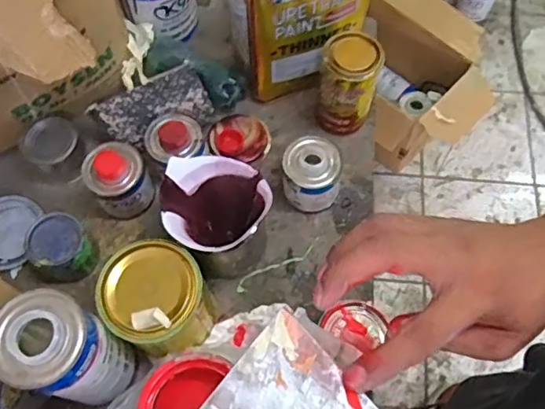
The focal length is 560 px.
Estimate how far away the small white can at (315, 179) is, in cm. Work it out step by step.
Opposite edges: (310, 135), (310, 213)
Real span ≈ 9.8 cm
Apparent span = 213 − 135 = 78 px
Distance = focal length × real span ÷ apparent span = 560 × 9.8 ÷ 78 = 70.4 cm
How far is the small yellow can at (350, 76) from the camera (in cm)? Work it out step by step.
Opposite edges: (356, 31), (344, 135)
Real span ≈ 13.5 cm
Apparent span = √((356 − 344)² + (135 − 31)²) = 105 px
Distance = focal length × real span ÷ apparent span = 560 × 13.5 ÷ 105 = 72.0 cm
